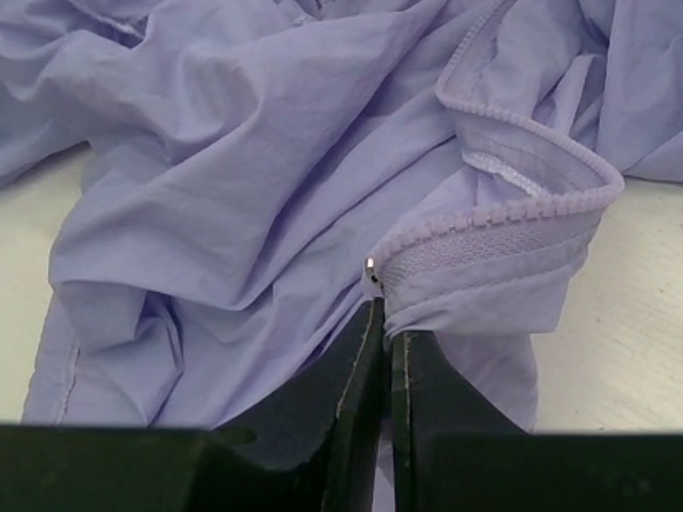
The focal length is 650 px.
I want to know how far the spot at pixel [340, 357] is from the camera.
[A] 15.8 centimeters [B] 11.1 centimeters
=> [B]
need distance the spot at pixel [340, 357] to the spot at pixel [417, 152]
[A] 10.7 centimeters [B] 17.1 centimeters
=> [B]
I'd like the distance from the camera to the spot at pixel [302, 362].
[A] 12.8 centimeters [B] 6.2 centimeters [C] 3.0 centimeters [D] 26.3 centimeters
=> [D]
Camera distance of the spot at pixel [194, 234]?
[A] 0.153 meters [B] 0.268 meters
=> [B]
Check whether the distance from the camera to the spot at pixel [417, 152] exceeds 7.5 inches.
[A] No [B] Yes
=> [B]
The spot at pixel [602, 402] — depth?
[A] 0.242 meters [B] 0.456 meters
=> [A]
